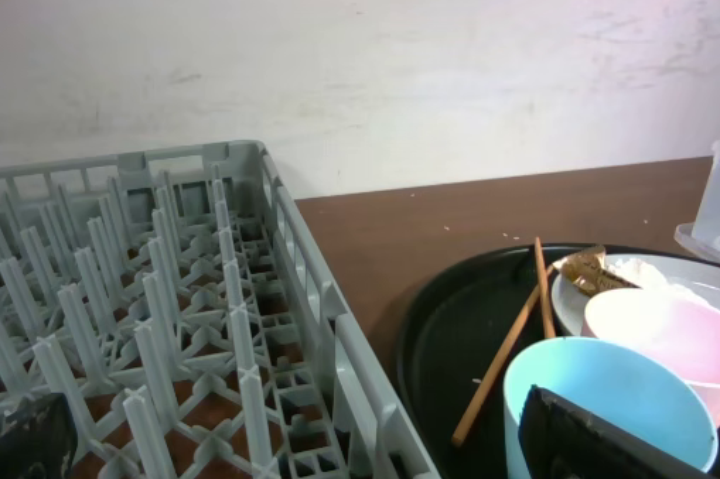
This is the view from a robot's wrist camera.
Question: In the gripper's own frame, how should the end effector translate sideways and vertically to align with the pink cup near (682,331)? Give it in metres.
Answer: 0.22 m to the right, 0.08 m down

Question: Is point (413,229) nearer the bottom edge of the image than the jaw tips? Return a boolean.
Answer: False

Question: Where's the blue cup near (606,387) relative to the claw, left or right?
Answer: Right

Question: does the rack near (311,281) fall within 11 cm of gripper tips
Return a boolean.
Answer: False

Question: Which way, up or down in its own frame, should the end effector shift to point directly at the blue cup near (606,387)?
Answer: Down

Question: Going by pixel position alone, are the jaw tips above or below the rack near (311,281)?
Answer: Below

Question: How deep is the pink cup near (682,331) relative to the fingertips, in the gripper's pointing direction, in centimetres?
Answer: 14 cm

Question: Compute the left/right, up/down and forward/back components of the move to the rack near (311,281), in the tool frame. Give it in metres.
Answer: 0.01 m to the right, 0.07 m down, 0.19 m forward

